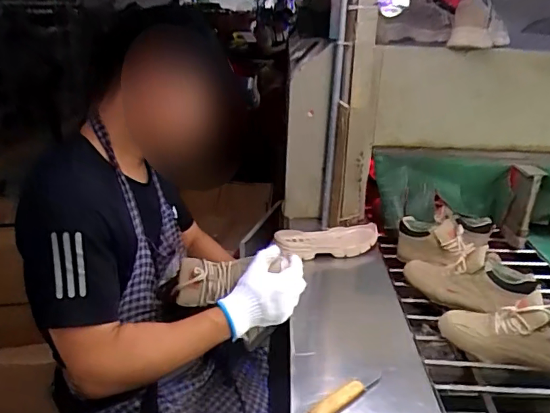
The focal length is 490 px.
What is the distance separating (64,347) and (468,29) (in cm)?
121.7

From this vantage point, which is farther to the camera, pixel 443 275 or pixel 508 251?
pixel 508 251

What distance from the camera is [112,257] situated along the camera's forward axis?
73.5 centimetres

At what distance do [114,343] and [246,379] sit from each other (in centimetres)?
36.5

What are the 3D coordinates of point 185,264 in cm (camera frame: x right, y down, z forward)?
(-16.5, 10.8, 89.8)

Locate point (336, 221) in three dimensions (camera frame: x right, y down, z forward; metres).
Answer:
(0.188, 0.047, 1.476)

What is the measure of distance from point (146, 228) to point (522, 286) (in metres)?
0.789

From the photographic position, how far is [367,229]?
137.6 cm

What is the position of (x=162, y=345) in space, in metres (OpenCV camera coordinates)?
(-0.173, 0.214, 0.749)

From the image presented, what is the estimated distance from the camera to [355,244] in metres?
1.313

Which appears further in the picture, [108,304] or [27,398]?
[27,398]

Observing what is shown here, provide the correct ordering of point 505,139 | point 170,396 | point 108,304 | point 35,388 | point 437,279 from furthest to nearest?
point 35,388
point 505,139
point 437,279
point 170,396
point 108,304

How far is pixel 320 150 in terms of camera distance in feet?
4.768

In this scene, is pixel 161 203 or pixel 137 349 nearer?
pixel 137 349

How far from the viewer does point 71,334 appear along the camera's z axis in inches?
27.64

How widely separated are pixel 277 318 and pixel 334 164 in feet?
2.294

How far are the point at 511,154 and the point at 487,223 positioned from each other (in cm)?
25.7

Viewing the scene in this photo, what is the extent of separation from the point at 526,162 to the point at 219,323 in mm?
1145

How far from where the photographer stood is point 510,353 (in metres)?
0.935

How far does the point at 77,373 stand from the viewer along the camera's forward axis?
71.8cm

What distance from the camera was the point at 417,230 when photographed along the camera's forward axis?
1.331m

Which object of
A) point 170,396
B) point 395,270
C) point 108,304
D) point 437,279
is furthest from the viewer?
point 395,270

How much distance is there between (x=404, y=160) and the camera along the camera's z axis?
1.442 m
